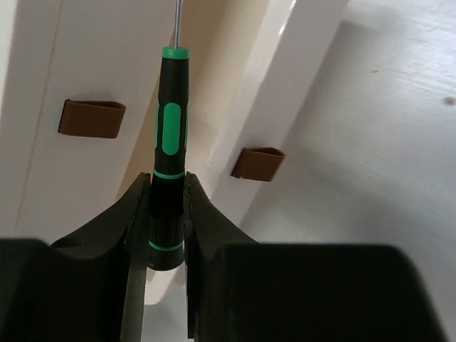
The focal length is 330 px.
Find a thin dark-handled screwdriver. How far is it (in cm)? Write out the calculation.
Location: (171, 126)
Opposite edges: (158, 102), (188, 103)
Size in pixels = sqrt((188 - 158)^2 + (103 - 102)^2) = 30 px
Real size ≈ 1.1 cm
Depth = focal length * real size / size in pixels = 330 * 1.1 / 30 = 12.1 cm
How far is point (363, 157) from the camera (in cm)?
28.2
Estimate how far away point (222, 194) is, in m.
0.214
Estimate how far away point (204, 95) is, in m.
0.284
